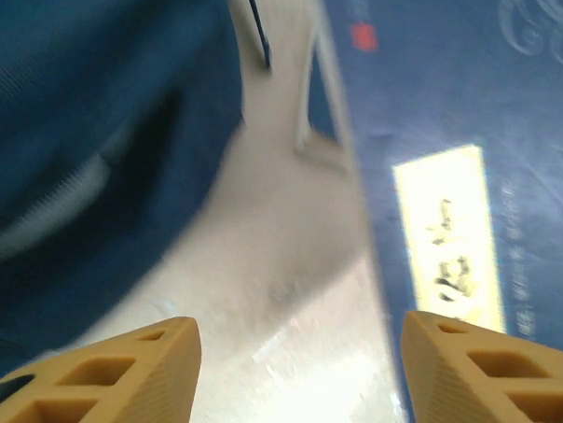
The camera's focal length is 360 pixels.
> how far to strafe and how far to raise or lower to aim at the blue booklet
(Unit: mm) Roughly is fine. Use a full sentence.
For a straight-on approach to the blue booklet, shift the end effector 56 mm to the right and 57 mm up.
